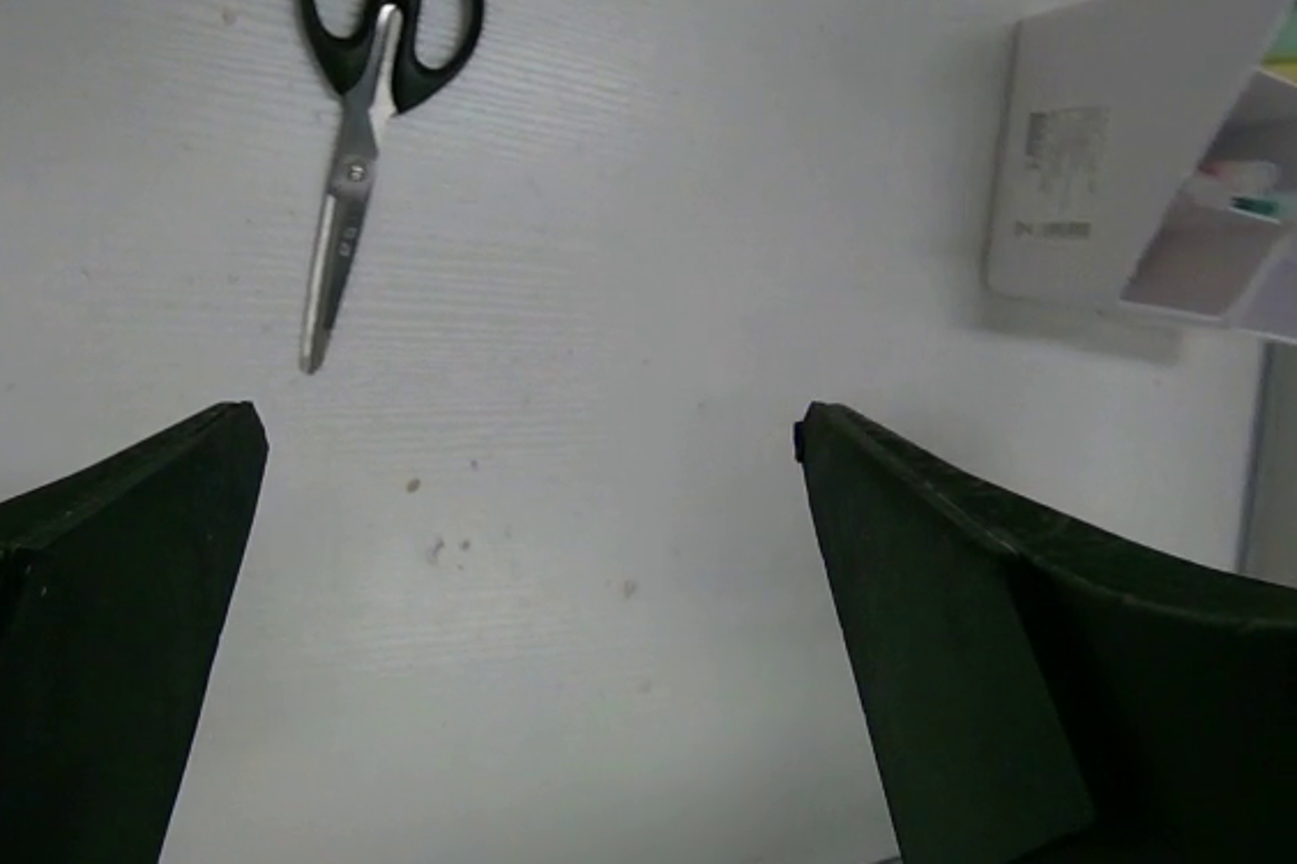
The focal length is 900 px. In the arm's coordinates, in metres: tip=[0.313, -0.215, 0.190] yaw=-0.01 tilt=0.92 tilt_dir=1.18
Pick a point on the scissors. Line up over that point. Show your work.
Scissors: pixel (372, 86)
Spot straight below the gripper: (321, 344)
Gap right in the picture ≈ 0.018 m
Gap up in the picture ≈ 0.088 m
Picture right, in the arm's axes = (cos(yaw), sin(yaw)) = (cos(-0.01), sin(-0.01)) = (1.000, -0.010)
Picture up, in the arm's axes = (-sin(yaw), cos(yaw)) = (0.010, 1.000)
Move = gap right · picture right + gap up · picture up = 0.018 · (1.000, -0.010) + 0.088 · (0.010, 1.000) = (0.019, 0.088) m
Goal = tip + move = (0.313, -0.215) + (0.019, 0.088) = (0.332, -0.127) m
Distance to move = √(0.019² + 0.088²) = 0.090 m
Lined up already (within 0.02 m)? 0.090 ≥ 0.02, so no
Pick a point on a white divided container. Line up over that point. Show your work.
White divided container: pixel (1136, 86)
Spot straight below the gripper: (321, 344)
Gap right in the picture ≈ 0.342 m
Gap up in the picture ≈ 0.103 m
Picture right, in the arm's axes = (cos(yaw), sin(yaw)) = (cos(-0.01), sin(-0.01)) = (1.000, -0.010)
Picture up, in the arm's axes = (-sin(yaw), cos(yaw)) = (0.010, 1.000)
Move = gap right · picture right + gap up · picture up = 0.342 · (1.000, -0.010) + 0.103 · (0.010, 1.000) = (0.343, 0.100) m
Goal = tip + move = (0.313, -0.215) + (0.343, 0.100) = (0.656, -0.115) m
Distance to move = √(0.343² + 0.100²) = 0.357 m
Lined up already (within 0.02 m)? 0.357 ≥ 0.02, so no
